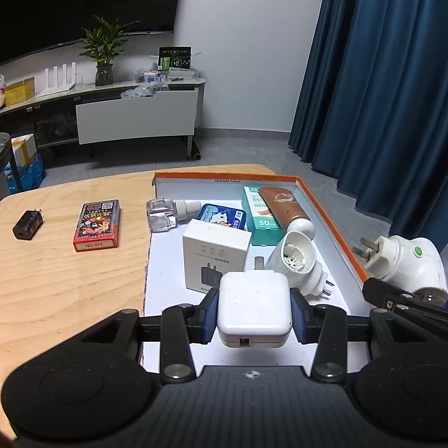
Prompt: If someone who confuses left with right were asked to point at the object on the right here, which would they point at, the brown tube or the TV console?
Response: the TV console

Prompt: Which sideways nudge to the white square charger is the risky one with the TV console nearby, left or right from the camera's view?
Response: left

